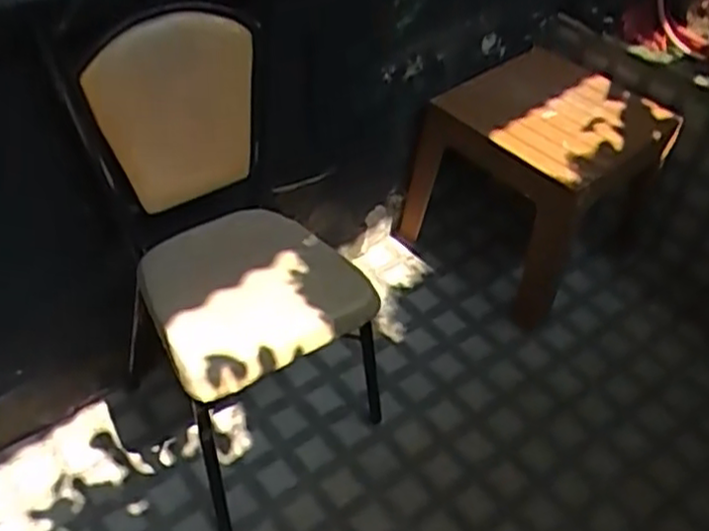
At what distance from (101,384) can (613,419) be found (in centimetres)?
111.4

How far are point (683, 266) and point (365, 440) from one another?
0.887 m

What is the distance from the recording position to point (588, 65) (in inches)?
64.74

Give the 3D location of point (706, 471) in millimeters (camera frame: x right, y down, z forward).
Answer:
(744, 434, 1547)

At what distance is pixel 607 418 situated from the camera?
1639mm

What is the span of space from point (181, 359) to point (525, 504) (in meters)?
0.813

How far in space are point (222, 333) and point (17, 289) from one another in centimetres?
40.9

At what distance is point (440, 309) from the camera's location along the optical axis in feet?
6.039

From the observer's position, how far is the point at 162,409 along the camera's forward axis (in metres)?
1.578

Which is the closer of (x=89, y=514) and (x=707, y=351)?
(x=89, y=514)

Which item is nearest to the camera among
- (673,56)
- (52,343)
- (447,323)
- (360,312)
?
(360,312)

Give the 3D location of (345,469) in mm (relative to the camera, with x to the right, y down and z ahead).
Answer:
(-20, 429, 1545)

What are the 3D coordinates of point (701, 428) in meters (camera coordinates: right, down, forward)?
(0.765, 0.359, 1.614)

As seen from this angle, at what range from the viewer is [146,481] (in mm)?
1487

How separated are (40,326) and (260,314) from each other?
479 mm

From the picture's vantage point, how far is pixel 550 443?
5.302 feet

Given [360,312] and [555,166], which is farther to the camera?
[555,166]

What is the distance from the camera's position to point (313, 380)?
162.2cm

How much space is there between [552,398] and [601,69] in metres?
0.752

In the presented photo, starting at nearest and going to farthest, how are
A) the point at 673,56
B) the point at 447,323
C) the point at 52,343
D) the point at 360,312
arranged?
the point at 360,312 → the point at 52,343 → the point at 673,56 → the point at 447,323

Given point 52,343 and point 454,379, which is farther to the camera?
point 454,379

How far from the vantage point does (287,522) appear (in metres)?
1.454

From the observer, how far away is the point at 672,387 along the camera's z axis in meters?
1.673
